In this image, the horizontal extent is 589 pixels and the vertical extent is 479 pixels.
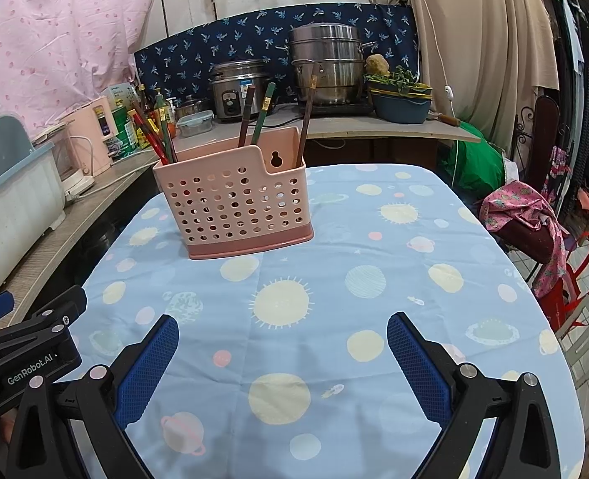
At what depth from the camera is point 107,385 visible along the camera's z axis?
0.053 m

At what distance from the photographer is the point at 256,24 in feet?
2.957

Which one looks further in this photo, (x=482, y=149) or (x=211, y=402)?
(x=482, y=149)

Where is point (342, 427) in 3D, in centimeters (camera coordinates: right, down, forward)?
(4.0, 15.1, 16.6)

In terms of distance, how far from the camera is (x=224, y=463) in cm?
14.5

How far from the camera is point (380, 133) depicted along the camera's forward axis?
2.329ft

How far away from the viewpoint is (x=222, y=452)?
153mm

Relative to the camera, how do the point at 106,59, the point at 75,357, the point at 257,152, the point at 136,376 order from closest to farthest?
the point at 136,376 → the point at 75,357 → the point at 257,152 → the point at 106,59

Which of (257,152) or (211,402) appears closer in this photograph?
(211,402)

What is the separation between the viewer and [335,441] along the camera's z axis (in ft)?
0.515

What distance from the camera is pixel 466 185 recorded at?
0.864 metres

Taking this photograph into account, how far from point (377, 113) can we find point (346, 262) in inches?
30.04

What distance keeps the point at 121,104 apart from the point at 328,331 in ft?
3.865

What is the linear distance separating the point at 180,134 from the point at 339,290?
1017 millimetres

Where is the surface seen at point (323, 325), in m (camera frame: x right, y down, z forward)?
(0.030, 0.087, 0.250)

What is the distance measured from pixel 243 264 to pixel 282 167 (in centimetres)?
14.5

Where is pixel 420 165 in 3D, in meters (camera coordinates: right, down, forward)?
(0.481, -0.282, 0.875)

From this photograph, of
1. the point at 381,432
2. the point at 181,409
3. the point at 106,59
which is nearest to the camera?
the point at 381,432

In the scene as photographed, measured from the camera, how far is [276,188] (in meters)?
0.310

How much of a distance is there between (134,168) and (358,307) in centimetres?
66.2

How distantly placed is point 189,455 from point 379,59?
4.032 ft

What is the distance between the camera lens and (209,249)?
1.155ft

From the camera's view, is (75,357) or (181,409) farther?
(181,409)
